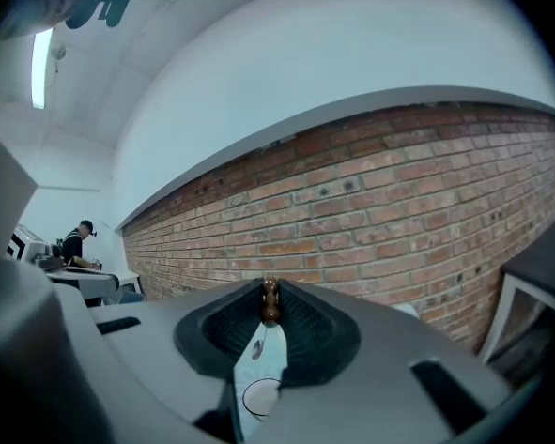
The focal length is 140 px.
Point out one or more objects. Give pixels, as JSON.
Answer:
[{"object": "strip light", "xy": [39, 64]}, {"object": "person", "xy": [76, 242]}]

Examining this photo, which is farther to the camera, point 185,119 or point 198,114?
point 185,119

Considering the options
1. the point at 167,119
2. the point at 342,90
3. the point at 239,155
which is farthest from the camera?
the point at 167,119

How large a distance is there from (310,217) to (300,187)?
0.372ft

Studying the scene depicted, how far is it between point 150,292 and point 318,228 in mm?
1837

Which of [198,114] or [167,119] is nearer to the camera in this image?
[198,114]

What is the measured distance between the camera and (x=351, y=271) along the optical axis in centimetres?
44.2

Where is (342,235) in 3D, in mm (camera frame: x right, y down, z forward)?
(215, 45, 450)

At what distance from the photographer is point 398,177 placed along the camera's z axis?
366 millimetres

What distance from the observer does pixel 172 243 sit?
2.760ft

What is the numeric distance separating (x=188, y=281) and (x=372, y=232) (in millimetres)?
1021

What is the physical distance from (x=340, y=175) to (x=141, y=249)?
1.884 m

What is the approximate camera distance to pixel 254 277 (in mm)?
588

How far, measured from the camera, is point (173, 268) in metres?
0.863

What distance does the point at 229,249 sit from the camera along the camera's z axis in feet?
2.079

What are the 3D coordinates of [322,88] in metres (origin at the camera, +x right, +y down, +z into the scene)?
(0.138, -0.385, 0.305)

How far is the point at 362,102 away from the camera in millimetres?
303

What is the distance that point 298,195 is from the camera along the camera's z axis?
19.63 inches
